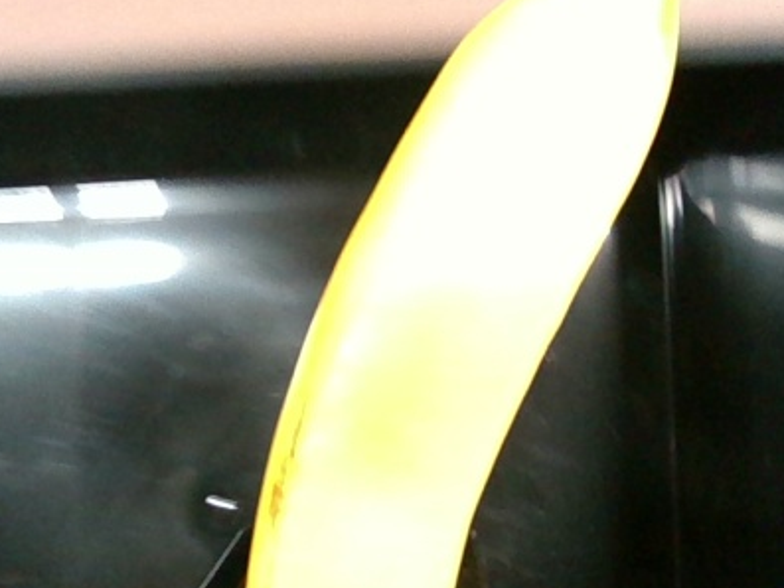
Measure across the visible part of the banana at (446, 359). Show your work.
Physical size: about 3.3 cm
Opposite edges: (316, 311), (525, 388)
Size in the image = sqrt((525 - 316)^2 + (388 - 311)^2) = 223 px
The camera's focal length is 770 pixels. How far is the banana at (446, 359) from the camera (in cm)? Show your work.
Depth = focal length * physical size / size in the image = 770 * 3.3 / 223 = 11.4 cm
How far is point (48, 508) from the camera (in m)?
0.259
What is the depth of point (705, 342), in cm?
23.3
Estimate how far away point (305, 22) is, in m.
0.256
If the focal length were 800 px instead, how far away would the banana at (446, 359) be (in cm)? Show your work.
Depth = focal length * physical size / size in the image = 800 * 3.3 / 223 = 11.8 cm
